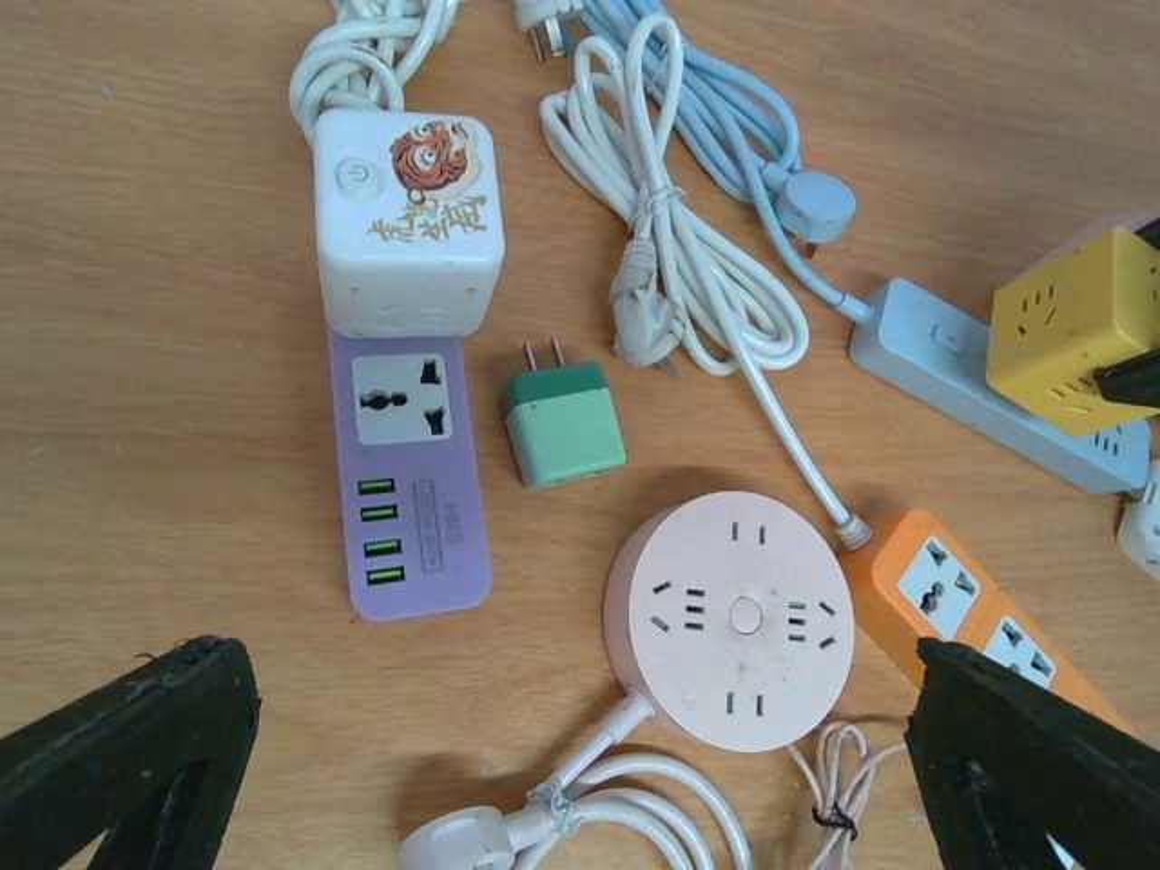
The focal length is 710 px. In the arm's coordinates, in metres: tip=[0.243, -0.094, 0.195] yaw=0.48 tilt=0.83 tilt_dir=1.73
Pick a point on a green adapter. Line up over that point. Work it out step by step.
Green adapter: at (557, 408)
Where the gripper would land: (419, 668)
Gap right in the picture ≈ 0.043 m
Gap up in the picture ≈ 0.098 m
Picture right, in the arm's axes = (cos(yaw), sin(yaw)) = (cos(0.48), sin(0.48)) = (0.887, 0.462)
Picture up, in the arm's axes = (-sin(yaw), cos(yaw)) = (-0.462, 0.887)
Move = gap right × picture right + gap up × picture up = 0.043 × (0.887, 0.462) + 0.098 × (-0.462, 0.887) = (-0.007, 0.107) m
New position = tip + move = (0.243, -0.094) + (-0.007, 0.107) = (0.236, 0.013) m
Distance to move = √((-0.007)² + 0.107²) = 0.107 m
Lined up to begin with (within 0.02 m)? 0.107 ≥ 0.02, so no
